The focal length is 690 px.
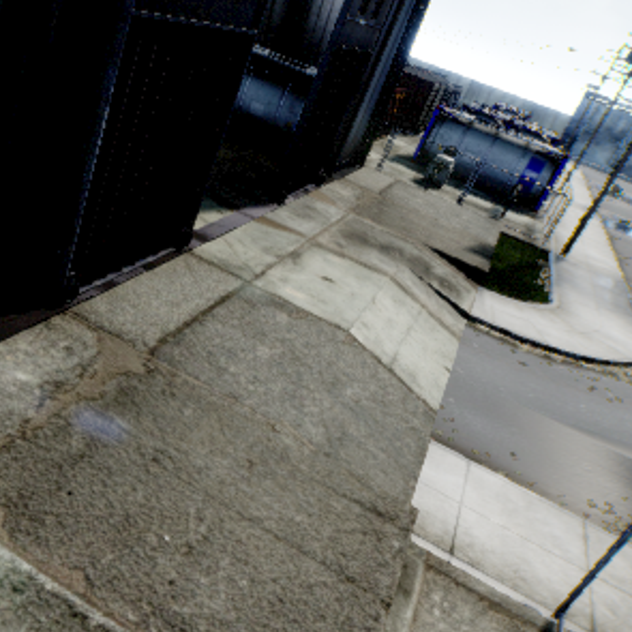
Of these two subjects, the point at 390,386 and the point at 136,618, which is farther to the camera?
the point at 390,386

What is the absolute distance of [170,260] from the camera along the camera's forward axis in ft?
44.3

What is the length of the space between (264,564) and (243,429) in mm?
2390

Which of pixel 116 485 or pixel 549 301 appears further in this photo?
pixel 549 301

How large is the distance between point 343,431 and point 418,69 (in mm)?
41908

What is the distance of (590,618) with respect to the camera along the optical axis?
386 inches

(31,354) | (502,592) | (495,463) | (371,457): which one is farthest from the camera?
(495,463)

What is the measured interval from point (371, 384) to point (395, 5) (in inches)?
591

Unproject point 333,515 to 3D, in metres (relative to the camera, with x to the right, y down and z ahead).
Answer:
(0.16, 2.49, 8.58)

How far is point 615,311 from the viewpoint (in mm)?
25510

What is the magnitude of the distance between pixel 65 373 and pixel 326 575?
4.23 meters

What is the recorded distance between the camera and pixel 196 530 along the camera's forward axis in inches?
288

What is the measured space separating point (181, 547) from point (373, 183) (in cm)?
2219

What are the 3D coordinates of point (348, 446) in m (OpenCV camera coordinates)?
(0.41, 2.01, 10.56)

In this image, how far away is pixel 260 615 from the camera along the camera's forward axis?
6.68m

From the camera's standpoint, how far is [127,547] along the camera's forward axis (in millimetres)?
6679

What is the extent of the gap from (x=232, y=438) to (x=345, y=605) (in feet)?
8.84

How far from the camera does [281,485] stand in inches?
341

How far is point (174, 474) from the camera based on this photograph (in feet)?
26.1

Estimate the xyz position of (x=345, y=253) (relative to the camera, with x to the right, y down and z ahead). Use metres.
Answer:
(0.63, -1.55, 18.27)

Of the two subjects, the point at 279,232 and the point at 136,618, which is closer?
the point at 136,618

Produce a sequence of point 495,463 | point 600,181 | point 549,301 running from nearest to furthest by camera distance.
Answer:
1. point 495,463
2. point 549,301
3. point 600,181

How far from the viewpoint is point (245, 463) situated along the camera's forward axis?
8.73 m
